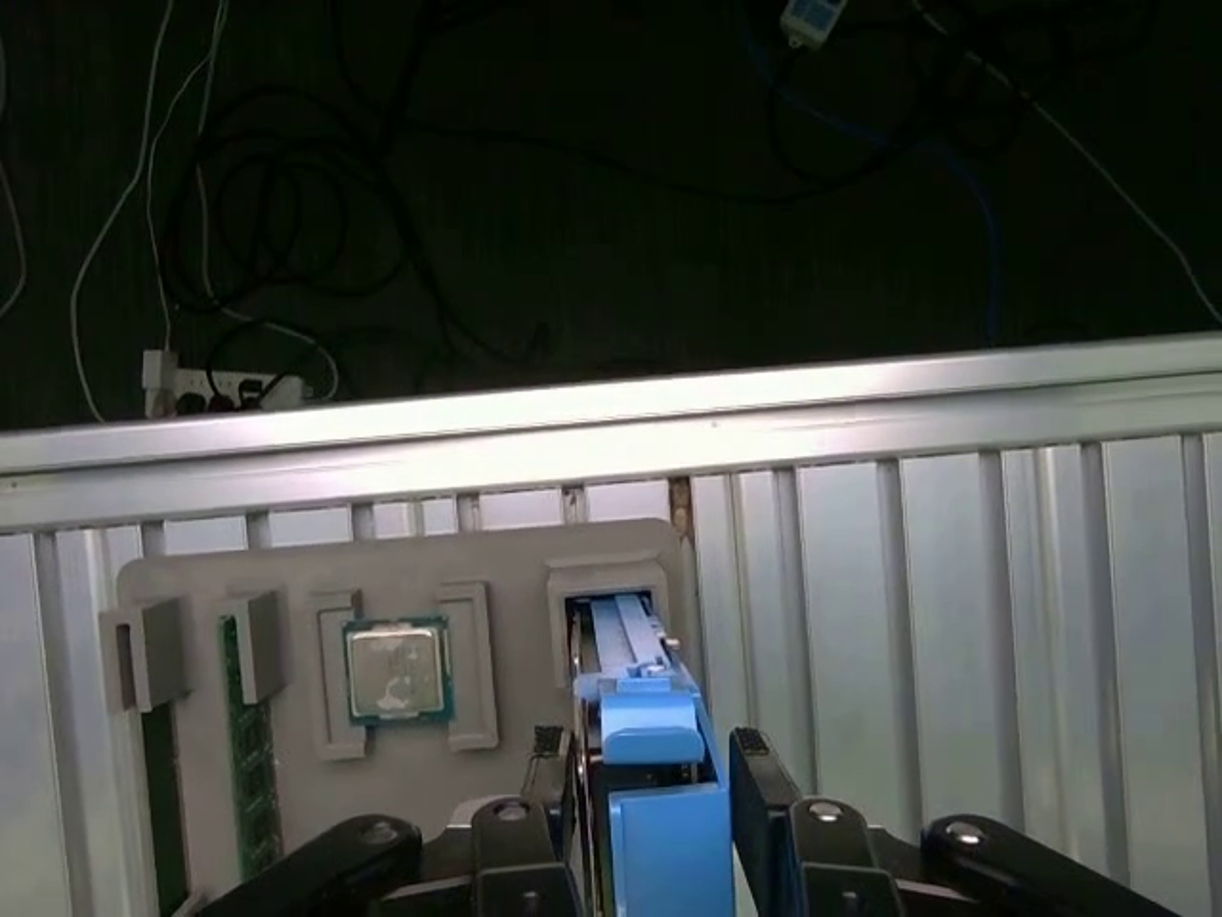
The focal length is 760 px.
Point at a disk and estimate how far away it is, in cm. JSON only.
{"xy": [650, 719], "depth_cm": 13.6}
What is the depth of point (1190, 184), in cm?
114.5
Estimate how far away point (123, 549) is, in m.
0.282
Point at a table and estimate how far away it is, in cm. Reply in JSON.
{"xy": [955, 574], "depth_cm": 29.0}
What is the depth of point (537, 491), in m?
0.286
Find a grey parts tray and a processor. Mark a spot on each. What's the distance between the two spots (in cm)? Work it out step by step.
Grey parts tray: pixel (516, 554), depth ≈ 27.9 cm
Processor: pixel (400, 671), depth ≈ 26.6 cm
Gap across the image ≈ 5.6 cm
Depth gap = 27.9 − 26.6 = 1.3 cm
Total distance = √(gap across the image² + depth gap²) = √(5.6² + 1.3²) = 5.7 cm
